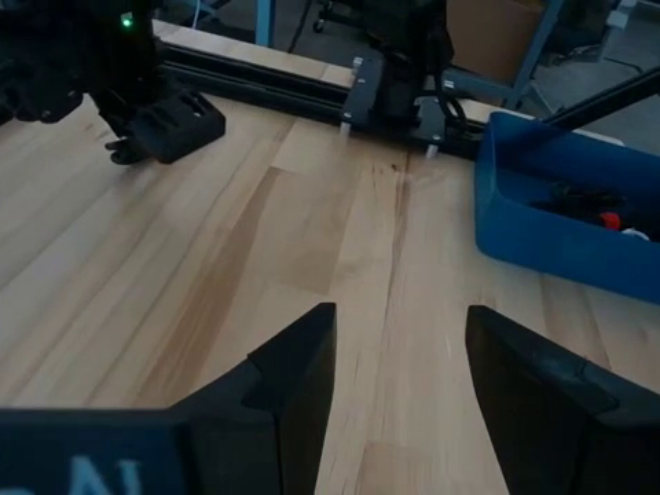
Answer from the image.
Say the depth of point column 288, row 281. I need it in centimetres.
Approximately 35.3 centimetres.
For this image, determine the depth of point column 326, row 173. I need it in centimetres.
I'd estimate 46.8 centimetres.
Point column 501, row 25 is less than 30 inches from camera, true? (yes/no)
no
